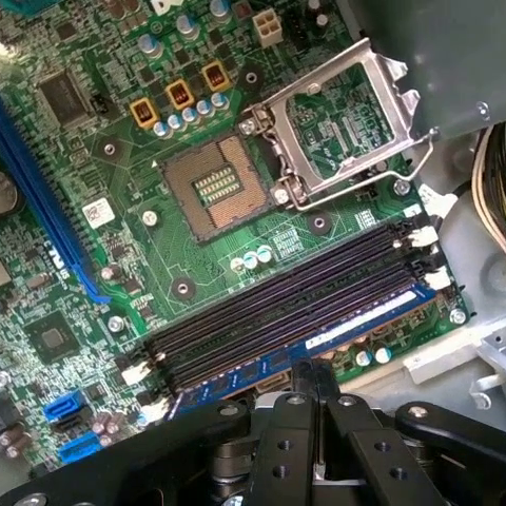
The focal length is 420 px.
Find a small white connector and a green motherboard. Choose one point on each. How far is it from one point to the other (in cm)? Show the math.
Small white connector: pixel (266, 21), depth ≈ 17.9 cm
Green motherboard: pixel (166, 264), depth ≈ 20.7 cm
Offset across the image ≈ 11.7 cm
Depth offset = 20.7 - 17.9 = 2.8 cm
Straight-line distance = √(offset across the image² + depth offset²) = √(11.7² + 2.8²) = 12.0 cm
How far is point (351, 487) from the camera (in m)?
0.084
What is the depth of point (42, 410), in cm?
21.3
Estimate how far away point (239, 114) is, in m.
0.194
